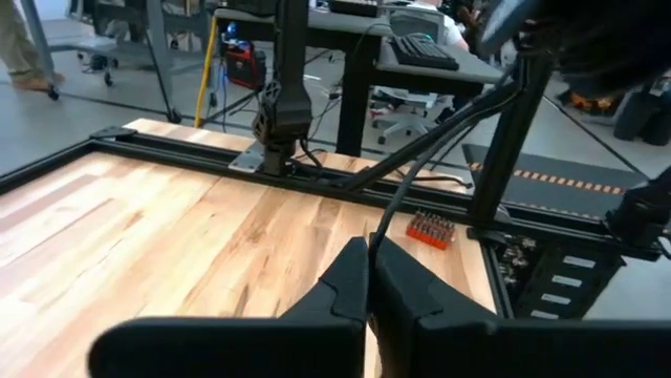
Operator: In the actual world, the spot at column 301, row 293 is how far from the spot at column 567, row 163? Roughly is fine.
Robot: 299 centimeters
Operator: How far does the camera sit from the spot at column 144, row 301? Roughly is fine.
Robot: 38 centimeters
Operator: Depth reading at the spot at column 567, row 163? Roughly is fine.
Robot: 271 centimeters
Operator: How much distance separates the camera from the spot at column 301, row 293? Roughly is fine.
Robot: 42 centimeters
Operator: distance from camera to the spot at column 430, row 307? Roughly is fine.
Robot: 6 centimeters
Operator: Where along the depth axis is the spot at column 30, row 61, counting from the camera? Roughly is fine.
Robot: 288 centimeters
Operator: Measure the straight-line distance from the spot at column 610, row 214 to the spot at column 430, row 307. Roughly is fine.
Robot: 68 centimeters
